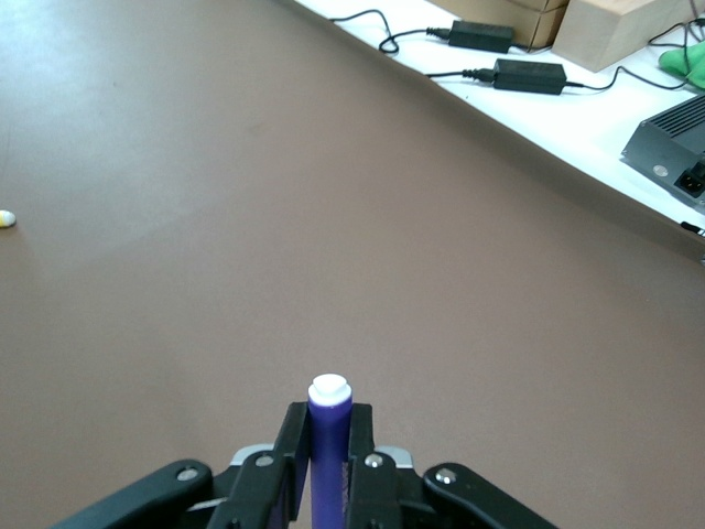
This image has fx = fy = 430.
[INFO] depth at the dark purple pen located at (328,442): 14.8cm
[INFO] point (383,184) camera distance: 50.9cm
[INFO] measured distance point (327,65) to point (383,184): 28.8cm
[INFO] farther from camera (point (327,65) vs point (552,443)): Point (327,65)
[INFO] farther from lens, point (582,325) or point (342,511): Point (582,325)
